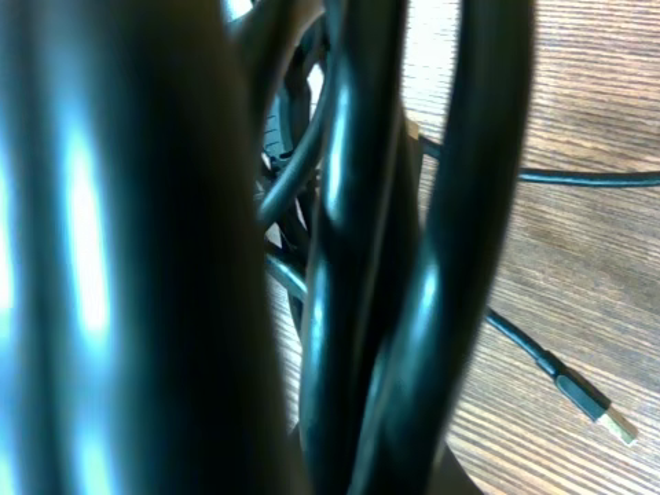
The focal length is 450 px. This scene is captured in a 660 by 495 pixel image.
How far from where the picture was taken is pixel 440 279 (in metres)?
0.063

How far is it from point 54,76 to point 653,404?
0.236 meters

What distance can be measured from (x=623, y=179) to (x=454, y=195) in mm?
160

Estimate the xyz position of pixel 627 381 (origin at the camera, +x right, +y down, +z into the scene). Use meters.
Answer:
(0.134, 0.061, 0.189)

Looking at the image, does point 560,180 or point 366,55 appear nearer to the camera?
point 366,55

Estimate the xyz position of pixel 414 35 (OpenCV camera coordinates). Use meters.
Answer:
(0.043, -0.107, 0.222)

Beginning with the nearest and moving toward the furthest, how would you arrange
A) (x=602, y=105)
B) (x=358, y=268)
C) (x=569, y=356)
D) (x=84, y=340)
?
(x=84, y=340) < (x=358, y=268) < (x=602, y=105) < (x=569, y=356)

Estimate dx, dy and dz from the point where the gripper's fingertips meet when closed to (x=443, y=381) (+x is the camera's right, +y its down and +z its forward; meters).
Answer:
(0.009, -0.015, -0.030)

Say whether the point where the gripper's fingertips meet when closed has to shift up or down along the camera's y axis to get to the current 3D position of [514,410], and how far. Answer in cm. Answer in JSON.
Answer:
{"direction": "down", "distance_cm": 4.9}

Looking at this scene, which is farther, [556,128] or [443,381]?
[556,128]

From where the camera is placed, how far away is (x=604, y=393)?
0.195 metres

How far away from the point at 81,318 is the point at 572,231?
0.200 metres

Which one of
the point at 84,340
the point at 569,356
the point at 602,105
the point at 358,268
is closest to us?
the point at 84,340

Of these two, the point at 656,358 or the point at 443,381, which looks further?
the point at 656,358

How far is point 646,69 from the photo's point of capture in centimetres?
16.9

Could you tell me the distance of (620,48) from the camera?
6.82 inches

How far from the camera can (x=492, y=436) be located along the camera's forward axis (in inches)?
8.98

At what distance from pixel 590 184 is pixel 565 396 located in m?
0.101

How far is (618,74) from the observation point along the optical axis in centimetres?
17.5

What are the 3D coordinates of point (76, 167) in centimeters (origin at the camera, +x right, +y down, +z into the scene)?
(-2.6, -0.8, 4.8)

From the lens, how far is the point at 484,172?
0.062m

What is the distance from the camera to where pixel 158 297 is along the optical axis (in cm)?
4.7

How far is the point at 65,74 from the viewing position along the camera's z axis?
0.159 ft

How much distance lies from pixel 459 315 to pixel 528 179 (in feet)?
0.527

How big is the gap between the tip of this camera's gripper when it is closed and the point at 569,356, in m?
0.151

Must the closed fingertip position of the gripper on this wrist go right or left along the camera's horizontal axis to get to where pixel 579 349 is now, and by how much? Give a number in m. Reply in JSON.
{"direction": "right", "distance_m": 0.109}

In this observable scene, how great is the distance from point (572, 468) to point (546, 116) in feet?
0.557
